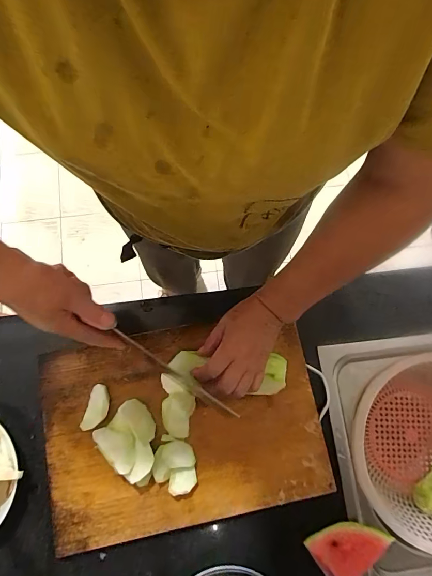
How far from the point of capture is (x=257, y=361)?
1.366ft

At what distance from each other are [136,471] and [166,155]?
1.272ft

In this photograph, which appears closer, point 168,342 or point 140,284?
point 168,342

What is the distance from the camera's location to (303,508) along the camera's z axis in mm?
480

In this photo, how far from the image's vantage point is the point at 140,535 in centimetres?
44.5

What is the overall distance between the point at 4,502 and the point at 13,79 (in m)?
0.49

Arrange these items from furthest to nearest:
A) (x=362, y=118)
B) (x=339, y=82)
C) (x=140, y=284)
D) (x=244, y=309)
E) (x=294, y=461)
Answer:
1. (x=140, y=284)
2. (x=294, y=461)
3. (x=244, y=309)
4. (x=362, y=118)
5. (x=339, y=82)

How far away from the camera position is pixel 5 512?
0.43 meters

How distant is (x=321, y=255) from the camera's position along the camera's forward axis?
0.36 meters

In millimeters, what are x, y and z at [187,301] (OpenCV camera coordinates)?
(-44, 20, 525)

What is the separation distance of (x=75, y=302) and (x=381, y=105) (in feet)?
0.98

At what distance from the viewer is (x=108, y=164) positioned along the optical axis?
23.0 cm

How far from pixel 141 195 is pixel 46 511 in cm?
46.4

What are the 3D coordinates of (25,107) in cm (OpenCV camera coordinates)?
(-11.3, -10.7, 20.0)

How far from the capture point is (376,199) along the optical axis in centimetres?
29.5

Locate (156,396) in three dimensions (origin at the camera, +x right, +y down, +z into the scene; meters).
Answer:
(-0.083, 0.152, 0.475)

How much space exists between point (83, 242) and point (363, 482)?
3.857ft

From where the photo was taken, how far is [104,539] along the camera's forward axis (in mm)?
442

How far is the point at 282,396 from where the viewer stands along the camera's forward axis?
486 millimetres

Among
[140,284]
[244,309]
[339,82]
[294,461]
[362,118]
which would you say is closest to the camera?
[339,82]

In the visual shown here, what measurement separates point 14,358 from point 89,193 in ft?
3.17

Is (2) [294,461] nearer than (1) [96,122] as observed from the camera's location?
No

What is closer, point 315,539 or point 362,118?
point 362,118
